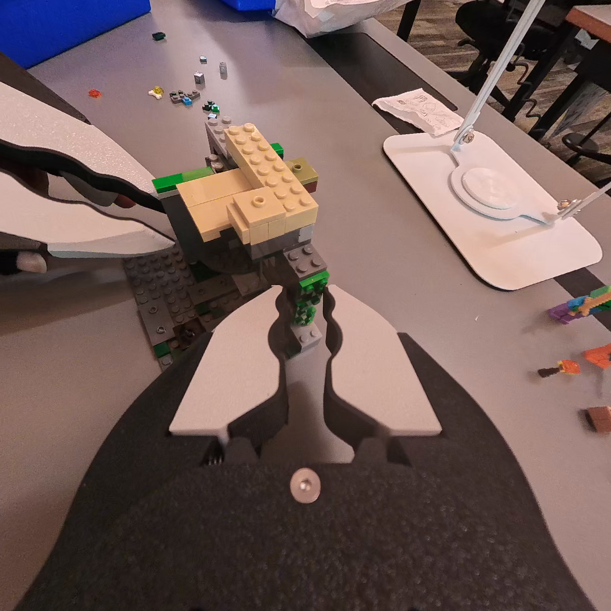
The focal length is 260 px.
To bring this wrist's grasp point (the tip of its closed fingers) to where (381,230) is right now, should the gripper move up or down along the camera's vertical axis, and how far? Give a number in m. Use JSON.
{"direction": "up", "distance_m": 0.062}

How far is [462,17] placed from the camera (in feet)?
5.080

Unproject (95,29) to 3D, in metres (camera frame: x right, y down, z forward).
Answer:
(-0.269, -0.355, 0.329)

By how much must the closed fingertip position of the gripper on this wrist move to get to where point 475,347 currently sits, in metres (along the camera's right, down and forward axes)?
(0.132, 0.041, 0.055)

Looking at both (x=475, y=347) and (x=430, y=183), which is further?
(x=430, y=183)

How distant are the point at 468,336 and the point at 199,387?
205 millimetres

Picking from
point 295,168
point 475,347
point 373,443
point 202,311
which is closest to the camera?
point 373,443

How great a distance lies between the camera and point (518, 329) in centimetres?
21.2

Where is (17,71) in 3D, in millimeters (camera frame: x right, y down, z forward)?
(-131, -106, 116)

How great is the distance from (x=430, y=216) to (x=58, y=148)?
283mm

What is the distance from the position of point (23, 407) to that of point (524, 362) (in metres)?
0.333

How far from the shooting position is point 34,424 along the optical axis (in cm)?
14.1

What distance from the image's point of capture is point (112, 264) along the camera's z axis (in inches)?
7.54

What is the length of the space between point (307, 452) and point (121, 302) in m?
0.160

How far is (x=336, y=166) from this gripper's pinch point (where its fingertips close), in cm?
20.0

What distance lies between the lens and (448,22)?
281.0cm

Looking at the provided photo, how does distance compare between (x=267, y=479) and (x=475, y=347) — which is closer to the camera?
(x=267, y=479)

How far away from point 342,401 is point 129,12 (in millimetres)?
584

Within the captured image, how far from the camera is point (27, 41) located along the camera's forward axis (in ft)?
0.902

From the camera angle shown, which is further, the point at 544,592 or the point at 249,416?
the point at 249,416

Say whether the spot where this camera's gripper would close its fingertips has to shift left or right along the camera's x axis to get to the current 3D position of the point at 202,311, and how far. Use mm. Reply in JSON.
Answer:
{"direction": "left", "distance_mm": 71}

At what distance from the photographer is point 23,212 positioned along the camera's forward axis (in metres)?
0.114

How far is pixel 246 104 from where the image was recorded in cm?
31.2

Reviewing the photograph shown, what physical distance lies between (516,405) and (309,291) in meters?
0.176

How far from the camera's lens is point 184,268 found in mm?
193

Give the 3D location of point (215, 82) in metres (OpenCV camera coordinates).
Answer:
(-0.114, -0.282, 0.325)

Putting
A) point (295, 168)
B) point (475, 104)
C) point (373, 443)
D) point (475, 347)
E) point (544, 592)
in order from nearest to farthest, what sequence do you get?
point (544, 592), point (373, 443), point (295, 168), point (475, 347), point (475, 104)
